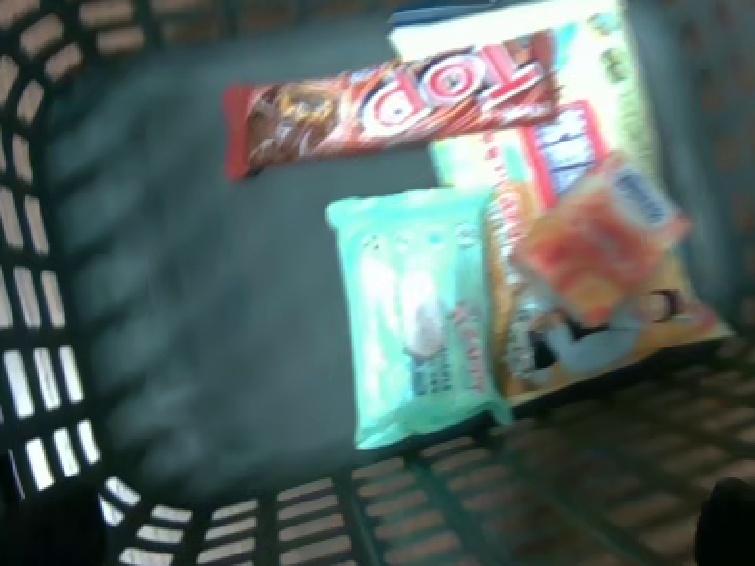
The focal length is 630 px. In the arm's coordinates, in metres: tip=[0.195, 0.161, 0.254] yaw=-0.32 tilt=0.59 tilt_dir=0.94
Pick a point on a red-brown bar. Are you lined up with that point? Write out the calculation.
Red-brown bar: at (476, 89)
Spot straight below the gripper: (303, 402)
Offset right in the picture ≈ 0.083 m
Offset up in the picture ≈ 0.161 m
Picture right, in the arm's axes = (cos(yaw), sin(yaw)) = (cos(-0.32), sin(-0.32)) = (0.949, -0.315)
Picture up, in the arm's axes = (-sin(yaw), cos(yaw)) = (0.315, 0.949)
Move = offset right × picture right + offset up × picture up = 0.083 × (0.949, -0.315) + 0.161 × (0.315, 0.949) = (0.129, 0.127) m
New position = tip + move = (0.195, 0.161) + (0.129, 0.127) = (0.324, 0.288) m
Distance to move = √(0.129² + 0.127²) = 0.181 m
Lined up (within 0.02 m)? 0.181 ≥ 0.02, so no
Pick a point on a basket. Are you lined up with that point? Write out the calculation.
Basket: at (60, 322)
Spot straight below the gripper: (303, 402)
Offset right in the picture ≈ -0.112 m
Offset up in the picture ≈ 0.037 m
Picture right, in the arm's axes = (cos(yaw), sin(yaw)) = (cos(-0.32), sin(-0.32)) = (0.949, -0.315)
Picture up, in the arm's axes = (-sin(yaw), cos(yaw)) = (0.315, 0.949)
Move = offset right × picture right + offset up × picture up = -0.112 × (0.949, -0.315) + 0.037 × (0.315, 0.949) = (-0.095, 0.070) m
New position = tip + move = (0.195, 0.161) + (-0.095, 0.070) = (0.100, 0.231) m
Distance to move = √((-0.095)² + 0.070²) = 0.118 m
Lined up (within 0.02 m)? 0.118 ≥ 0.02, so no
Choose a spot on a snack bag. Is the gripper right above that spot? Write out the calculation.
Snack bag: at (413, 245)
Spot straight below the gripper: (303, 402)
Offset right in the picture ≈ 0.050 m
Offset up in the picture ≈ 0.079 m
Picture right, in the arm's axes = (cos(yaw), sin(yaw)) = (cos(-0.32), sin(-0.32)) = (0.949, -0.315)
Picture up, in the arm's axes = (-sin(yaw), cos(yaw)) = (0.315, 0.949)
Move = offset right × picture right + offset up × picture up = 0.050 × (0.949, -0.315) + 0.079 × (0.315, 0.949) = (0.072, 0.059) m
New position = tip + move = (0.195, 0.161) + (0.072, 0.059) = (0.267, 0.220) m
Distance to move = √(0.072² + 0.059²) = 0.093 m
Lined up (within 0.02 m)? 0.093 ≥ 0.02, so no
